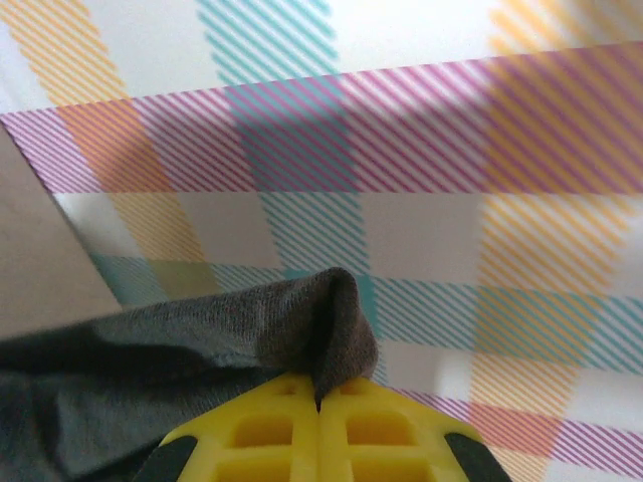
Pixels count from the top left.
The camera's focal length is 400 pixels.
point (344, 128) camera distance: 270 mm
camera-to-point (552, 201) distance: 256 mm
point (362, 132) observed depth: 268 mm
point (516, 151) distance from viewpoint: 243 mm
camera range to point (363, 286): 362 mm
